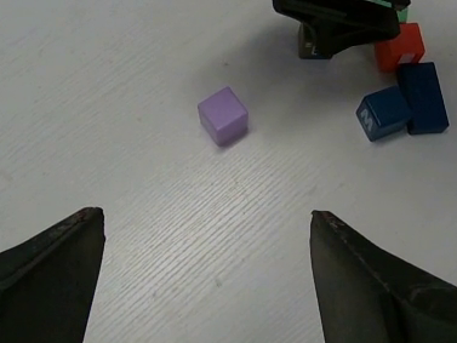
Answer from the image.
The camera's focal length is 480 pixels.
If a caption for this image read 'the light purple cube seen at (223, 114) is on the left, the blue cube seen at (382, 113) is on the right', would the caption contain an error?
no

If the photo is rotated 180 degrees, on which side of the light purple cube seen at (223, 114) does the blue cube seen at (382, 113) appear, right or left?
left

